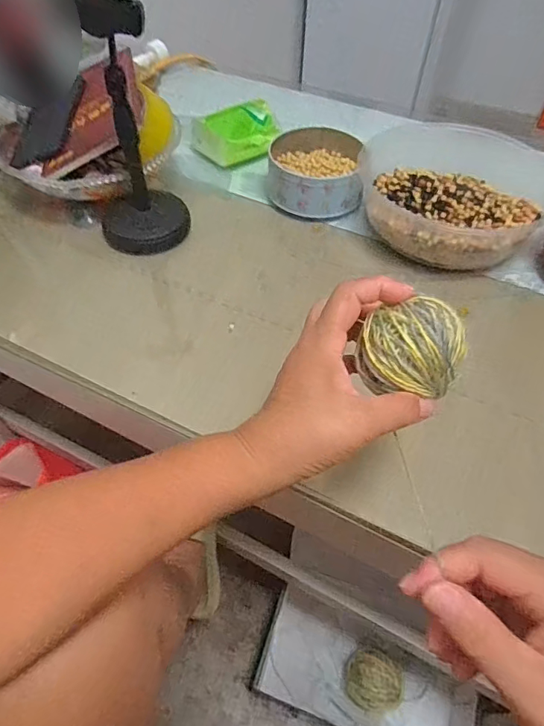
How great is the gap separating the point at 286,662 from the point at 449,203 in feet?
2.42

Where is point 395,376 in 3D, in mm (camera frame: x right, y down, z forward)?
(75, 8, 287)

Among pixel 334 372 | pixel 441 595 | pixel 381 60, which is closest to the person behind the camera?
pixel 441 595

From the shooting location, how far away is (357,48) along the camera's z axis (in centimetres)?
159.7

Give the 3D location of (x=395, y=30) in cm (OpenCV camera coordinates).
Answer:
(39.8, -107.3, 152.5)

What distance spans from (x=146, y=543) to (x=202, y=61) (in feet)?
3.15

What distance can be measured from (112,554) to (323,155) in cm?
59.4

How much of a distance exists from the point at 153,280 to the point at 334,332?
46.9cm

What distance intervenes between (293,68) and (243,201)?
4.440 feet

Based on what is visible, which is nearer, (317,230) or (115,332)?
(317,230)

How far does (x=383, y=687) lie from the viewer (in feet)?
2.28

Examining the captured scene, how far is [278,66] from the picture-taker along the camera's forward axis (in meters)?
1.69

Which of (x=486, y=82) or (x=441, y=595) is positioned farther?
(x=486, y=82)

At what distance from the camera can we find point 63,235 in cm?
64.0

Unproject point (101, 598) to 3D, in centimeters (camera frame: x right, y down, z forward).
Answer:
(-8.8, 12.2, 24.5)

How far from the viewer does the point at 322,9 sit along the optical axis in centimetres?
155.4

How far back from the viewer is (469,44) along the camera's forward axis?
1.84m

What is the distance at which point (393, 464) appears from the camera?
1.375ft

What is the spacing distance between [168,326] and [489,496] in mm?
487

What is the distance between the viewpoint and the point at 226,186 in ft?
2.16

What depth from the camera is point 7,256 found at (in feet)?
2.04

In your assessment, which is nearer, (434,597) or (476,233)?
(434,597)

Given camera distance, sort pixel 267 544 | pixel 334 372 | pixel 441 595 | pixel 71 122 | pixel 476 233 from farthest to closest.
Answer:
pixel 267 544, pixel 71 122, pixel 476 233, pixel 334 372, pixel 441 595
